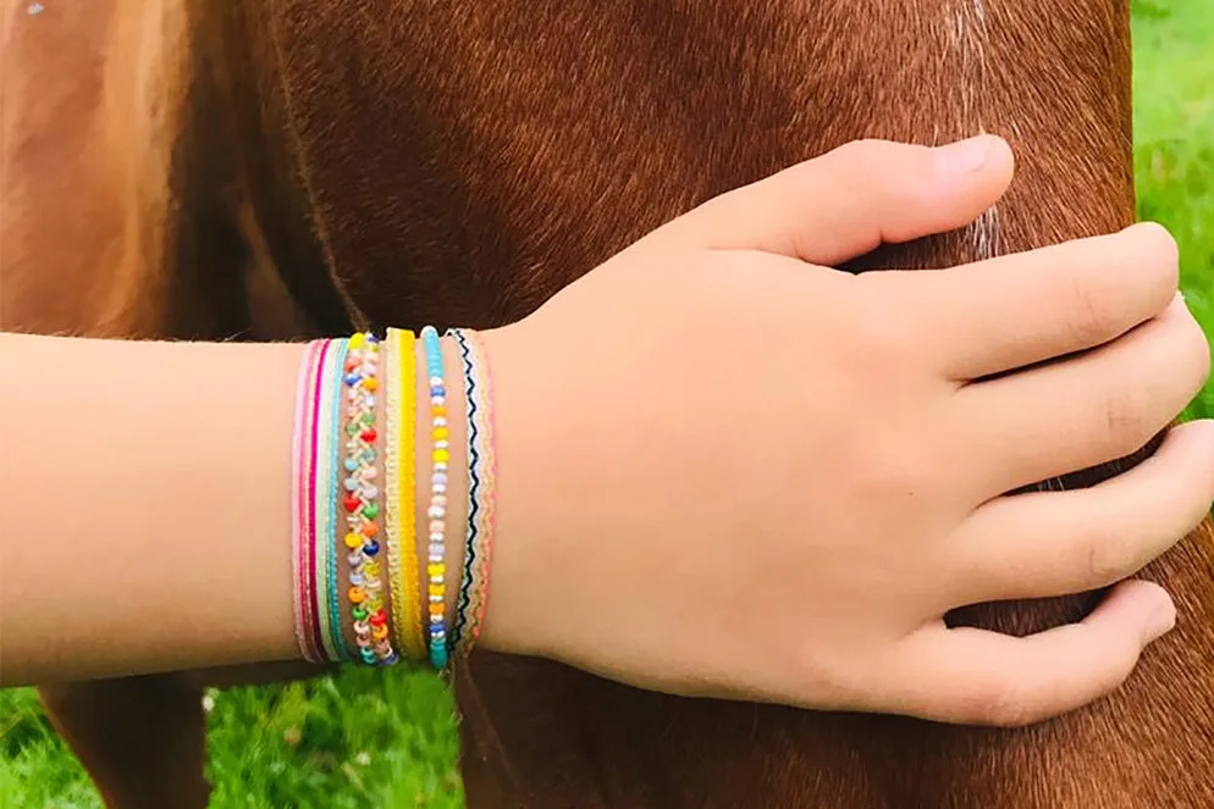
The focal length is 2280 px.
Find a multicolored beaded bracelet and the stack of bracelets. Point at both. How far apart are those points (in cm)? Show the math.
Multicolored beaded bracelet: at (437, 503), depth ≈ 37.4 cm
Stack of bracelets: at (382, 502), depth ≈ 37.6 cm
Gap across the image ≈ 0.9 cm
Depth gap = 37.6 - 37.4 = 0.2 cm
Total distance = sqrt(gap across the image^2 + depth gap^2) = sqrt(0.9^2 + 0.2^2) = 0.9 cm
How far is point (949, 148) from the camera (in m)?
0.378
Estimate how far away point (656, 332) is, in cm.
37.7
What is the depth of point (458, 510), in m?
0.376
